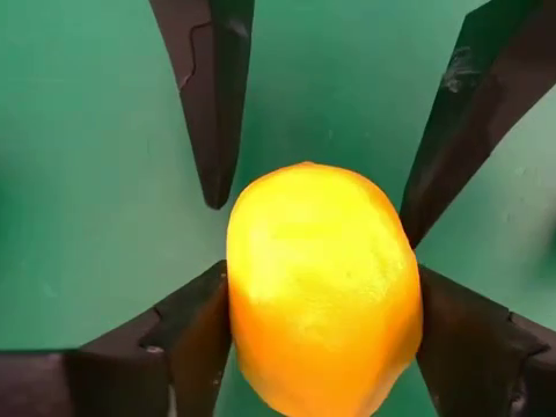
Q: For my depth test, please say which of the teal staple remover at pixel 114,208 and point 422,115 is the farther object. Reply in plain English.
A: I don't see any teal staple remover in this image.
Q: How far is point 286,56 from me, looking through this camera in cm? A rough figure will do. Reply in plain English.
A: The camera is separated from point 286,56 by 16 cm.
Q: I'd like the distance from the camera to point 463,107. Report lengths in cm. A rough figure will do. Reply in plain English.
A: Point 463,107 sits 9 cm from the camera.
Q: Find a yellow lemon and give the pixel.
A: 323,294
